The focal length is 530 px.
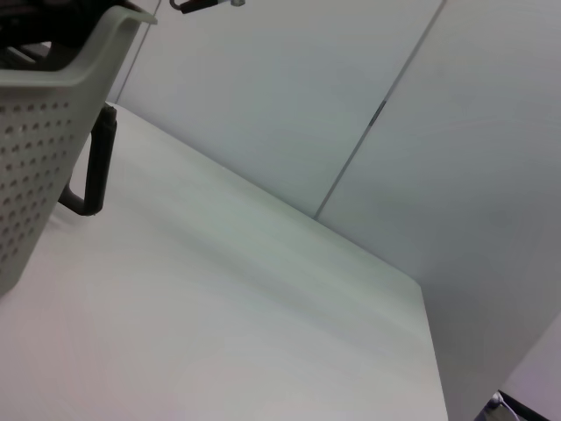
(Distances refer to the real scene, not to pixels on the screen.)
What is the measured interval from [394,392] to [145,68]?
66.0 cm

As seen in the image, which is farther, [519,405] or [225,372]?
[519,405]

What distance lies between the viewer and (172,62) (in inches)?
34.72

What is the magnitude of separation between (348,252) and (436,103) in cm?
26.0

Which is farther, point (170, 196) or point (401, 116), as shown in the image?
point (401, 116)

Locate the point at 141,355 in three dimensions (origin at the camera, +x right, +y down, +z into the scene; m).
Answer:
(-0.086, 0.092, 0.348)

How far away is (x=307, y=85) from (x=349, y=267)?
0.982ft

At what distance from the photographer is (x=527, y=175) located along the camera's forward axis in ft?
2.627

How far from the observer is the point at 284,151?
877mm

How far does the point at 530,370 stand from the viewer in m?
2.362

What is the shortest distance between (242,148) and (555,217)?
493 millimetres

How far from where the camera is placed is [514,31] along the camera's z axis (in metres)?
0.765

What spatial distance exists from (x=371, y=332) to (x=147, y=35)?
0.605m

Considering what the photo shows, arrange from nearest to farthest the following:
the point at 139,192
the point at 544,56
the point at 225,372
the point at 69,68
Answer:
the point at 69,68 < the point at 225,372 < the point at 139,192 < the point at 544,56

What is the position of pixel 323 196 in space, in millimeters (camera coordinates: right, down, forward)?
(81, -29, 880)

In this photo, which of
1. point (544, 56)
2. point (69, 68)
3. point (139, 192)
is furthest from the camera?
point (544, 56)

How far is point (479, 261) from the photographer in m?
0.842

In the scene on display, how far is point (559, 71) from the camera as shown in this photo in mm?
763

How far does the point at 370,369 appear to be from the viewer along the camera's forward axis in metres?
0.498

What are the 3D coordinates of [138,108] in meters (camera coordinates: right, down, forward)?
(-0.230, -0.180, 0.911)

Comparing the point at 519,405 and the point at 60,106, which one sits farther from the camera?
the point at 519,405

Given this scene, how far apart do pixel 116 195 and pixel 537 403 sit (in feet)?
7.947

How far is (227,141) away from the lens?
893 mm
